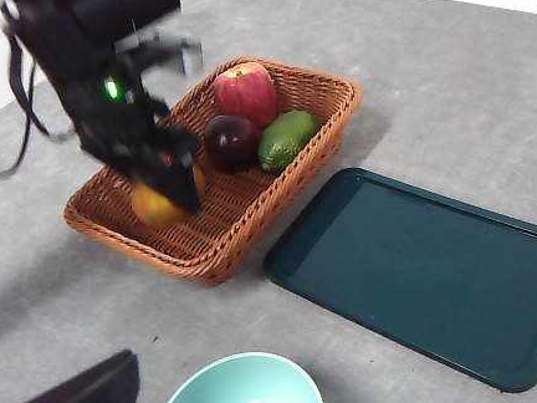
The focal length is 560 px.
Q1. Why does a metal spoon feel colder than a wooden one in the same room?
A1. Metal conducts heat away from your hand faster than wood does.

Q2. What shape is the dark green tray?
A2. Rectangular with rounded corners

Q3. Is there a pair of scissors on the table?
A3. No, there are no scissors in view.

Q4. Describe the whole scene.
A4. A brown woven basket holding several fruit-like items sits on a grey surface, with a dark robotic arm reaching over it. A dark green tray lies beside the basket, and part of a pale turquoise bowl shows at the bottom of the photo.

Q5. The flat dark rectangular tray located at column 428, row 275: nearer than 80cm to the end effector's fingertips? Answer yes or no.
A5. Yes.

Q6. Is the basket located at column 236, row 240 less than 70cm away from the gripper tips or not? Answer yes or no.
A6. Yes.

